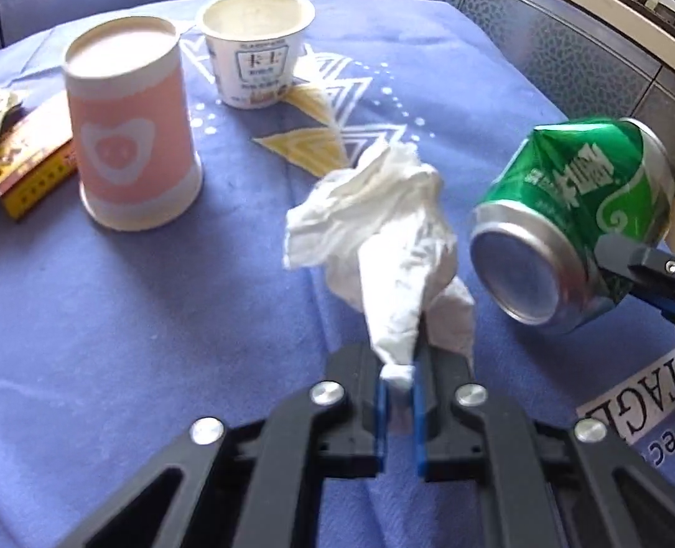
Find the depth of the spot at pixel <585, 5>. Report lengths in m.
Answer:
Roughly 0.380 meters.
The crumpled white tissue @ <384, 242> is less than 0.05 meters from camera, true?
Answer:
No.
